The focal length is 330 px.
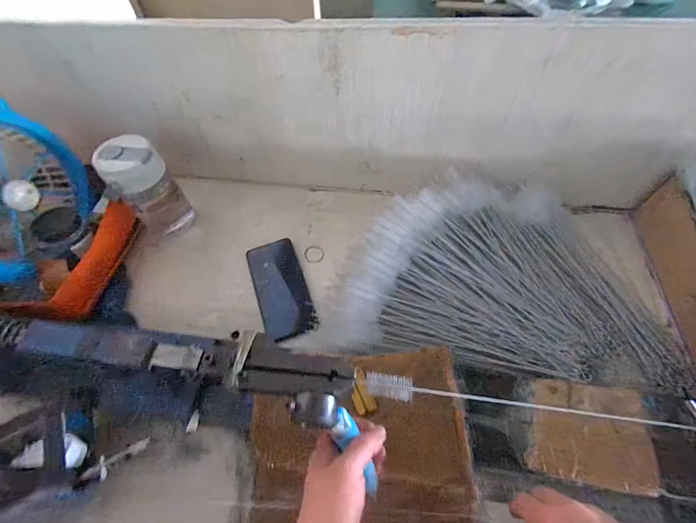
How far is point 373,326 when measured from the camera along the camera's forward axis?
0.424 metres

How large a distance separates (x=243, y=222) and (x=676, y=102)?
2.114 ft

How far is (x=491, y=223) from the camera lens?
1.625 feet

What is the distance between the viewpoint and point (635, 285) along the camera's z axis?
0.494 metres

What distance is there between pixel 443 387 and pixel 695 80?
0.457m

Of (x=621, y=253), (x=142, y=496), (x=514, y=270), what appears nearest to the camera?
(x=142, y=496)

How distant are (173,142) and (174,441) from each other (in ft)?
1.476

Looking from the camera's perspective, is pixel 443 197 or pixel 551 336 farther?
pixel 443 197

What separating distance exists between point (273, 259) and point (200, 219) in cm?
17.4

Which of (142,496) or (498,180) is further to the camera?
(498,180)

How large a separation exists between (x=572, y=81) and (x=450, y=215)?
0.214 metres

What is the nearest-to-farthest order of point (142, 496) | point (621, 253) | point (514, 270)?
point (142, 496)
point (514, 270)
point (621, 253)

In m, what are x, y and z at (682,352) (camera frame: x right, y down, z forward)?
(0.439, 0.120, 0.439)

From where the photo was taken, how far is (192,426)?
38.8cm

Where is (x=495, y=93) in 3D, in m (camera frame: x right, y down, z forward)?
(0.192, -0.219, 0.436)

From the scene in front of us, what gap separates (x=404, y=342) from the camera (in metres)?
0.422

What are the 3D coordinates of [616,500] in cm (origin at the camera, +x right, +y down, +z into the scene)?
(29.9, 26.6, 37.3)

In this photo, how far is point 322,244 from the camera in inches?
21.95

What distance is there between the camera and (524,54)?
39.8cm

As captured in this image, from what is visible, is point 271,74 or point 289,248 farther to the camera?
point 289,248

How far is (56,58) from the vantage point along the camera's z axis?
1.574 ft

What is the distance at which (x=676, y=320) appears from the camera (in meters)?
0.465

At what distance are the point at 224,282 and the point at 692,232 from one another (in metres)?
0.685
